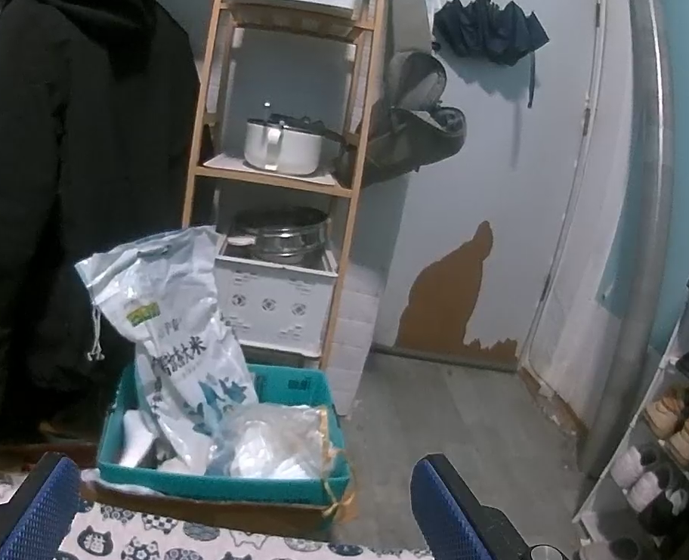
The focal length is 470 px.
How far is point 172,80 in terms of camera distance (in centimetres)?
83.6

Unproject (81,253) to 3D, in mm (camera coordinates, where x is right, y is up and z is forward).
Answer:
(-378, 47, 603)

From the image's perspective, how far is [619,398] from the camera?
4.157 ft

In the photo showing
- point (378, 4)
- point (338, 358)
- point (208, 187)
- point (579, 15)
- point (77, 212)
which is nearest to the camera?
point (77, 212)

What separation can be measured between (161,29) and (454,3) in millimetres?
1018

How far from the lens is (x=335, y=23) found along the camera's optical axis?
2.592ft

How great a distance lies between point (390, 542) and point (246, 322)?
613 millimetres

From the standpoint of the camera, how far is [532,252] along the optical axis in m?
1.77

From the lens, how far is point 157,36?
791mm

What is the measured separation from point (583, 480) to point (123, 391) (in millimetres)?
1403

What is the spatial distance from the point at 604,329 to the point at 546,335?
0.959 ft

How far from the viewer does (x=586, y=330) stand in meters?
1.63

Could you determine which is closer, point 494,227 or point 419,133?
point 419,133

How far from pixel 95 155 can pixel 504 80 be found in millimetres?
1439

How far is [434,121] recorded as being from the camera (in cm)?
81.1

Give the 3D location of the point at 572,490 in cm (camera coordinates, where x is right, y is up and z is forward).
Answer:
(75.6, -61.8, 124.6)

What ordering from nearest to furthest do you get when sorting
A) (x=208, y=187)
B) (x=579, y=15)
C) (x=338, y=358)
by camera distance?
1. (x=208, y=187)
2. (x=338, y=358)
3. (x=579, y=15)

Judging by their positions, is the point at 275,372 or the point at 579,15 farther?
the point at 579,15

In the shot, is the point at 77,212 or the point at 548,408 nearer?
the point at 77,212

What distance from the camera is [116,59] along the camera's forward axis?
0.68 metres

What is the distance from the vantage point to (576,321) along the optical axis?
167.2cm

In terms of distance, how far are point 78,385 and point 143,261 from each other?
0.26 m

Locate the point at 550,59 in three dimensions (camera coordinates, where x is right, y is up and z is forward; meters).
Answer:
(0.817, 0.841, 1.517)
